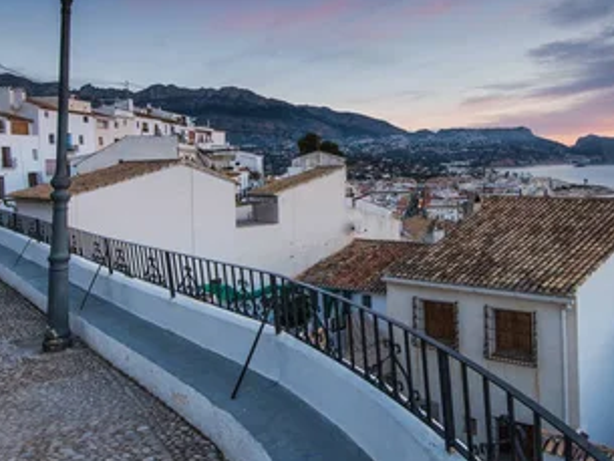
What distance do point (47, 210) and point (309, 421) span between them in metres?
18.3

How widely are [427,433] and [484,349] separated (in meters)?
11.3

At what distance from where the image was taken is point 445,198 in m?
54.9

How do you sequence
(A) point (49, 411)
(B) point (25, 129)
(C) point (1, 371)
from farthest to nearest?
(B) point (25, 129)
(C) point (1, 371)
(A) point (49, 411)

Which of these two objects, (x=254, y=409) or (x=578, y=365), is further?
(x=578, y=365)

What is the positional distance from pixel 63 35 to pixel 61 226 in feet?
6.67

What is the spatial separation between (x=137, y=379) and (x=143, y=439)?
118cm

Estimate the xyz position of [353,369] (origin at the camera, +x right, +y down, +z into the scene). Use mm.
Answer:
(318, 878, 3846)

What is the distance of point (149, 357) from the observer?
18.2 feet

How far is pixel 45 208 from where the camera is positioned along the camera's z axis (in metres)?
20.5

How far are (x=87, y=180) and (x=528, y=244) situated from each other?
48.2 feet

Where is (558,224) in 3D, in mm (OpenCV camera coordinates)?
(6623, -138, 14578)

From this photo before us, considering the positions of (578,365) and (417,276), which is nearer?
(578,365)

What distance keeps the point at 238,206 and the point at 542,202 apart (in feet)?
44.9

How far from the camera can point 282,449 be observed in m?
3.58

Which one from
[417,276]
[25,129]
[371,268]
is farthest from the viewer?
[25,129]

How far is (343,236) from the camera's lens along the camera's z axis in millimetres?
26463

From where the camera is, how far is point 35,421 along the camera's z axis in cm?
500

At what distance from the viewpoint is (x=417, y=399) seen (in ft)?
10.4

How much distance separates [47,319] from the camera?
758 cm

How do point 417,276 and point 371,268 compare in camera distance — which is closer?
point 417,276

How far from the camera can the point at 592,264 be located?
1212 cm

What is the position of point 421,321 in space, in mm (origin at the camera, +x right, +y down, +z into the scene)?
(2960, 2269, 14801)
